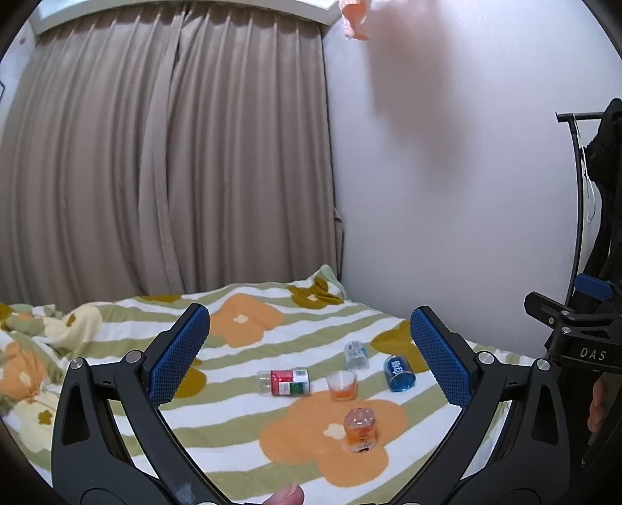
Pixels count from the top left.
**Question:** Camera distance of the white wall seen at (447, 194) (centimeters)? A rough figure will do. Reply in plain English.
**Answer:** Estimated at 88 cm.

**Question:** Is the cup seen at (341, 385) less than 100 cm away from where the picture was taken?
**Answer:** Yes

**Question:** What's the distance to the red-and-green labelled bottle seen at (286, 383) from the camera position (centimeters)? A rough figure will do. Reply in plain English.
**Answer:** Close to 49 cm.

**Question:** Need depth of the blue-and-white label seen at (356, 354) from the camera. Report lengths in centimeters. A rough figure will do. Reply in plain English.
**Answer:** Maybe 59 cm.

**Question:** How far from the camera would you say the blue can seen at (399, 373) is (centimeters)? A rough figure will do. Reply in plain English.
**Answer:** It's about 47 cm away.

**Question:** In this picture, how far from the camera is pixel (406, 169) (centimeters)? A rough figure will do. Reply in plain English.
**Answer:** Depth: 105 cm.

**Question:** What's the camera depth reading for pixel (489, 296) (centimeters)? A rough figure will do. Reply in plain English.
**Answer:** I'd say 74 cm.

**Question:** Under 140 cm from the camera, pixel (325, 311)?
**Answer:** Yes

